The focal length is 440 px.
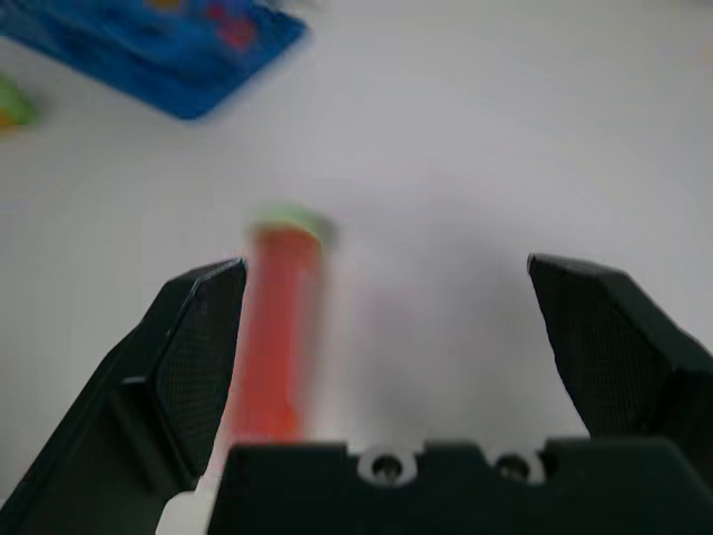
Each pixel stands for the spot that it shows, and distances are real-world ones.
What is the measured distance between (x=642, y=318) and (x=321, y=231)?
0.548ft

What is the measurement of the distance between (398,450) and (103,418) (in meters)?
0.038

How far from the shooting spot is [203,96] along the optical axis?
28.3 cm

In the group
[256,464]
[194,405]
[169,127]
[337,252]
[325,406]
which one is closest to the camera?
[256,464]

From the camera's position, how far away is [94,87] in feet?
1.000

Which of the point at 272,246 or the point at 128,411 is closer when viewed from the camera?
the point at 128,411

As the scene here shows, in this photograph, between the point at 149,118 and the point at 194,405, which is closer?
the point at 194,405

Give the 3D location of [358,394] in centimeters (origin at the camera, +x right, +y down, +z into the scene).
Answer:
(0.2, 5.0, 17.5)

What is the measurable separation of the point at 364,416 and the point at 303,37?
283 millimetres

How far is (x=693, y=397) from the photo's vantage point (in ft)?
0.200

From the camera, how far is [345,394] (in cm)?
17.5

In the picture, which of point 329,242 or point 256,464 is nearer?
point 256,464

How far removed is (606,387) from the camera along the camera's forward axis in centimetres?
7.4

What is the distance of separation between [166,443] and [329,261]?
0.151 metres

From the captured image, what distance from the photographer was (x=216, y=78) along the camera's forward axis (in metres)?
0.285

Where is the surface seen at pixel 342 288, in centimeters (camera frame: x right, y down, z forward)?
(-0.4, 0.9, 20.4)

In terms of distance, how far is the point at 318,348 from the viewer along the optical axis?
7.40 inches

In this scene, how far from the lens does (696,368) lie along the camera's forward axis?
0.060m

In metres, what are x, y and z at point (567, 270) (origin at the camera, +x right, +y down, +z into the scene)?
(0.043, 0.001, 0.087)

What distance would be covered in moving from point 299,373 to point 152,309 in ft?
0.367

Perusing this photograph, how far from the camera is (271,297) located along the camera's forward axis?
7.34 inches

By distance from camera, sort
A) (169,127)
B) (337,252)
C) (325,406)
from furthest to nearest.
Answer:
(169,127)
(337,252)
(325,406)
